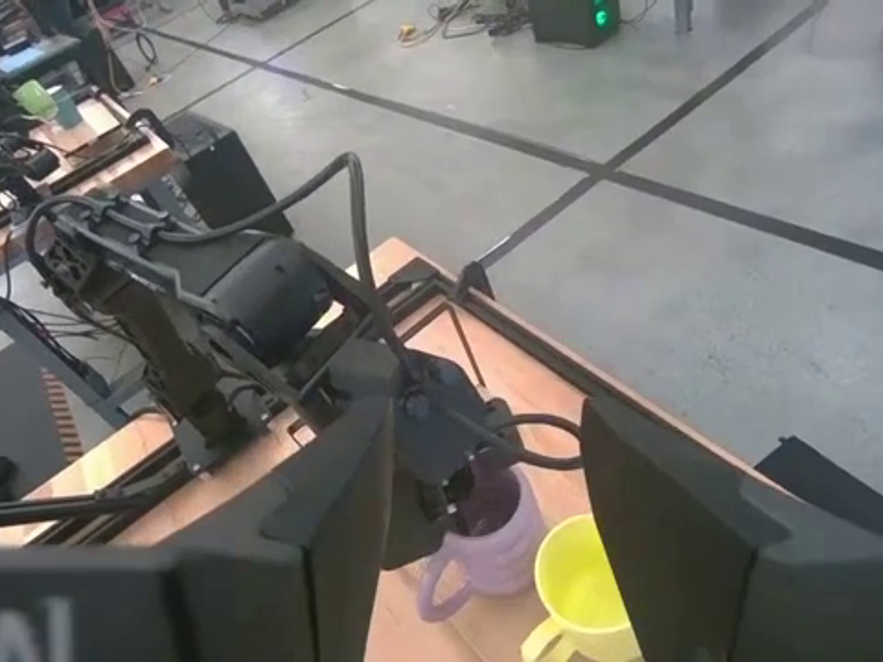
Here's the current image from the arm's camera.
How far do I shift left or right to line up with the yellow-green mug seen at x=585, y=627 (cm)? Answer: It's 9.5 cm right.
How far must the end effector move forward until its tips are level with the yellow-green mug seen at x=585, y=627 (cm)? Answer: Approx. 22.6 cm.
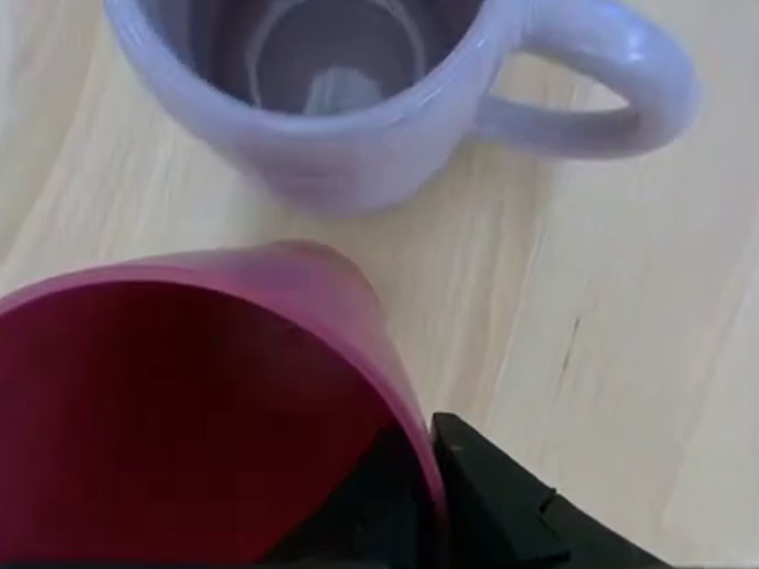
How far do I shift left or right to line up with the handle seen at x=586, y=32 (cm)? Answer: It's 3.2 cm right.
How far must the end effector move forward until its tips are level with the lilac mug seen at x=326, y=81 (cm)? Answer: Approx. 17.0 cm.
